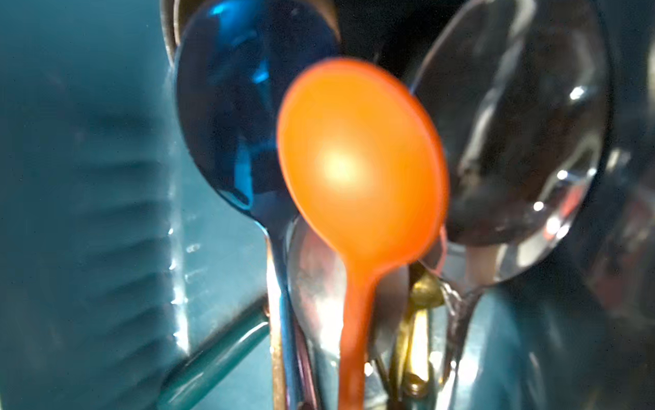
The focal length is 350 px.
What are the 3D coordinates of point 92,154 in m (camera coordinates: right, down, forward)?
(-0.079, -0.015, 0.125)

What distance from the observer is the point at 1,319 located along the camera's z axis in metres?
0.112

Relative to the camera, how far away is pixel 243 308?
0.152 meters

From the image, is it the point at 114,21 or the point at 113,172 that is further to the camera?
the point at 113,172

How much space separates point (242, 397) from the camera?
163 mm

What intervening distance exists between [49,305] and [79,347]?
0.067 ft

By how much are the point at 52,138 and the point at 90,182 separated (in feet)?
0.056

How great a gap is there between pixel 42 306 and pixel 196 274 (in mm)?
52

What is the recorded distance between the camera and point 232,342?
0.148 meters

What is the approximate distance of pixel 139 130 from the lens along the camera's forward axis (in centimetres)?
13.8

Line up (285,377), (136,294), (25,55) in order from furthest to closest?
(136,294), (285,377), (25,55)

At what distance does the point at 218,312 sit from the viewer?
0.517ft

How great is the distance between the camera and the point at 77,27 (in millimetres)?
107

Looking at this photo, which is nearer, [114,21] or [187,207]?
[114,21]

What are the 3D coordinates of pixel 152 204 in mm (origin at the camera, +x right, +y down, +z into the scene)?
(-70, 0, 147)

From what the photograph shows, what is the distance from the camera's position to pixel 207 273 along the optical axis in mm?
155
